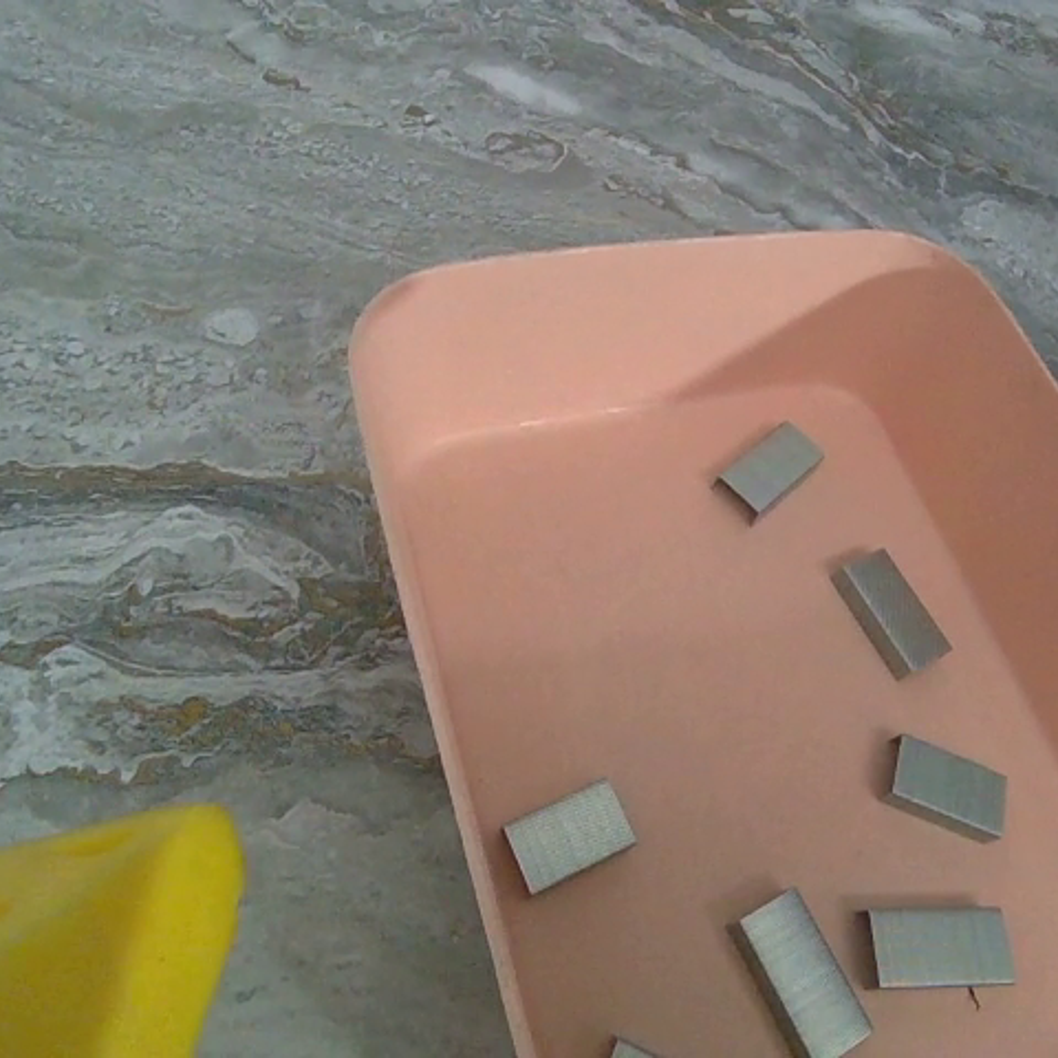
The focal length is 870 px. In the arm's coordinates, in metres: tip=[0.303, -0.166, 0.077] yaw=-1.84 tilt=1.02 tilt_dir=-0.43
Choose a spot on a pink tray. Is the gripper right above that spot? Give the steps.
Pink tray: at (622, 633)
Spot straight below the gripper: (575, 925)
Gap right in the image: about 0.006 m
Gap up in the image: about 0.053 m
Image right, in the arm's axes = (cos(yaw), sin(yaw)) = (cos(-1.84), sin(-1.84)) = (-0.266, -0.964)
Image up, in the arm's axes = (-sin(yaw), cos(yaw)) = (0.964, -0.266)
Move = gap right * image right + gap up * image up = 0.006 * (-0.266, -0.964) + 0.053 * (0.964, -0.266) = (0.049, -0.020) m
New position = tip + move = (0.303, -0.166) + (0.049, -0.020) = (0.352, -0.186) m
Length of the move = sqrt(0.049^2 + (-0.020)^2) = 0.053 m
Lined up (within 0.02 m)? 0.053 >= 0.02, so no
